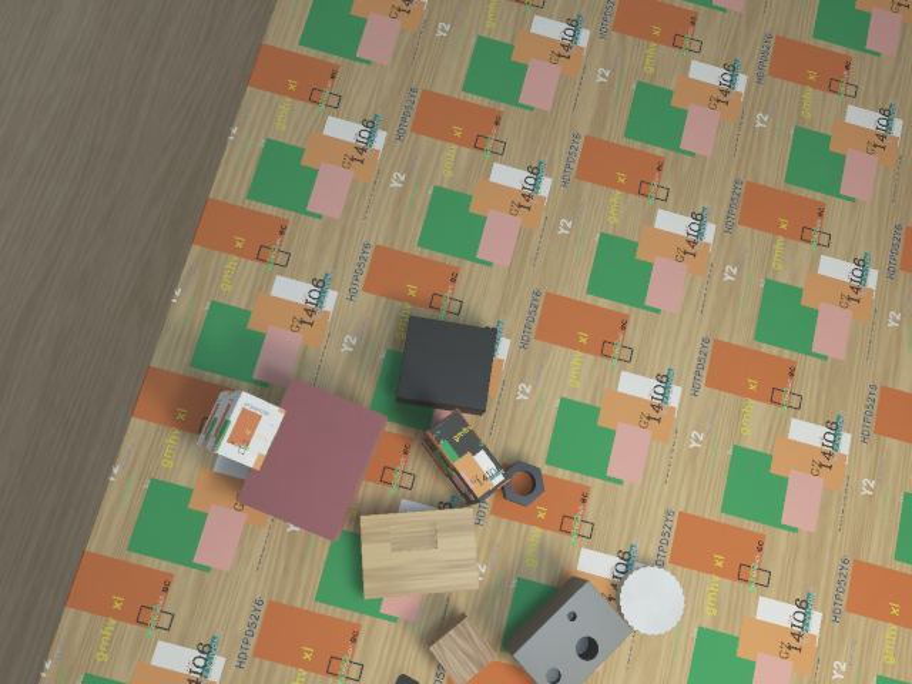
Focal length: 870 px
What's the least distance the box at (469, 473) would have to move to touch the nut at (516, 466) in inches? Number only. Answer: 0.2
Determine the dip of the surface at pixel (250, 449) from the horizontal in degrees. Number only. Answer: 21
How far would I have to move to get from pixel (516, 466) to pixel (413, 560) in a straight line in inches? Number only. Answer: 4.3
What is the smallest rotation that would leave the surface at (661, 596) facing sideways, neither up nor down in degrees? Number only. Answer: 90
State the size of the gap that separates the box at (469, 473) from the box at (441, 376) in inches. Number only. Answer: 0.4
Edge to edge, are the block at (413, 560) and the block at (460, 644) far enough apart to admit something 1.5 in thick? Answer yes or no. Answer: no
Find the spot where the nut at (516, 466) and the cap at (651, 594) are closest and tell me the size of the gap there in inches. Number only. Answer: 3.7
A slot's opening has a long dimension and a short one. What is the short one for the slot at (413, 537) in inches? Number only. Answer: 0.8
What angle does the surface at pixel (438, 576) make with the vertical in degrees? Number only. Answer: 90
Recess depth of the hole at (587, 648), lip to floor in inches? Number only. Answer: 1.3
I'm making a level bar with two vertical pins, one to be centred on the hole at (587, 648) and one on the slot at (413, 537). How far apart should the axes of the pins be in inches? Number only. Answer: 5.9
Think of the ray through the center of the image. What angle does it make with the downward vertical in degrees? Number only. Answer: 13
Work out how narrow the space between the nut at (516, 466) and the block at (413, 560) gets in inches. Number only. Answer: 1.1
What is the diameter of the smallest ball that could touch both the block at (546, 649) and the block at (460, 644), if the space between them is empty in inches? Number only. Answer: 0.4
